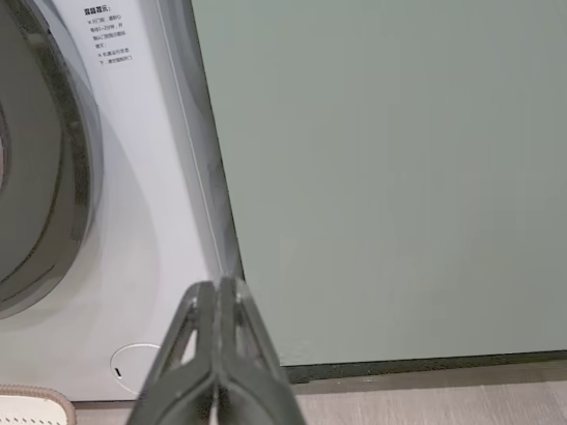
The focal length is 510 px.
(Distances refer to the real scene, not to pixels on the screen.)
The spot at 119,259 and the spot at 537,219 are 43cm apart.
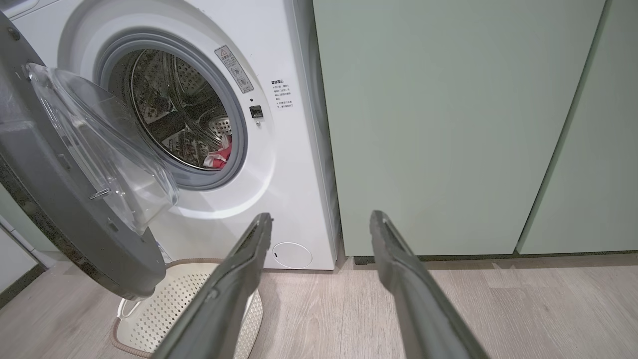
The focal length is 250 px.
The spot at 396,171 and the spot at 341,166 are 11cm apart.
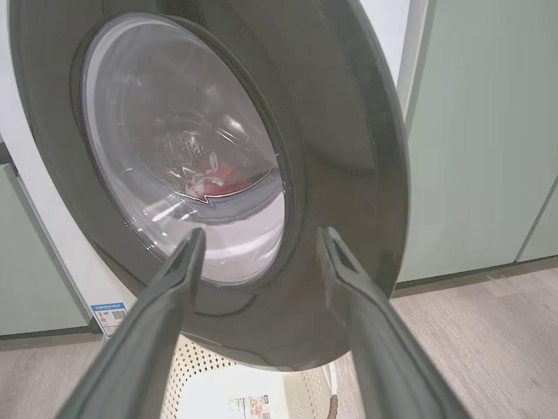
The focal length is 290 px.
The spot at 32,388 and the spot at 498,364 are 102cm apart.
